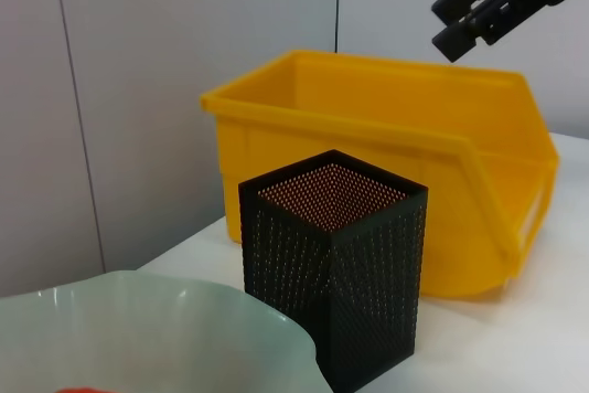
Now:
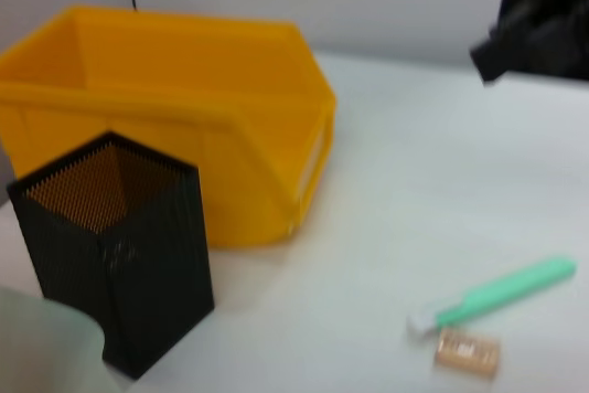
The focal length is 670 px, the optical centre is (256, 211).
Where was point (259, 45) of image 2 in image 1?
[482, 96]
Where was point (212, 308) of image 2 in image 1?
[411, 353]
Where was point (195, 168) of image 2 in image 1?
[425, 188]
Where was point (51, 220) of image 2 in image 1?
[280, 219]
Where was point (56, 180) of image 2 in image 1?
[281, 189]
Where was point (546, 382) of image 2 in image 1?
out of view
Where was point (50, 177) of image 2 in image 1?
[276, 184]
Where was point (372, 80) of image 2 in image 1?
[584, 157]
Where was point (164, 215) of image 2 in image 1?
[392, 232]
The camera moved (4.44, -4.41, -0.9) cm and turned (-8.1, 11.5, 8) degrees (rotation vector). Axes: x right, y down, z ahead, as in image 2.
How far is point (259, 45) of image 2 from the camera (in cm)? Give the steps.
Match in image 1: (482, 96)
Lens distortion: small
With the camera's turn undone = (482, 96) rotated by (8.1, -11.5, -8) degrees = (321, -19)
Disparity in y = -19 - 45 = -64 px
Pixels from centre = -19 - 211 = -230 px
Depth = (focal length * move down - pixels from centre * move ahead) / disparity = (670 * (-4.41) - (-230) * (-0.9)) / (-64) = (-2954.7 - 207) / (-64) = -3161.7 / (-64) = 49.4 cm
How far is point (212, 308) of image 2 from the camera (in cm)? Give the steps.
Match in image 1: (411, 353)
Lens distortion: small
With the camera's turn undone = (411, 353) rotated by (8.1, -11.5, -8) degrees = (283, 241)
Disparity in x = 283 - 212 = 71 px
Pixels from centre = 283 - 256 = 27 px
Depth = (focal length * move right - pixels from centre * move ahead) / disparity = (670 * 4.44 - 27 * (-0.9)) / 71 = (2974.8 - (-24.3)) / 71 = 2999.1 / 71 = 42.2 cm
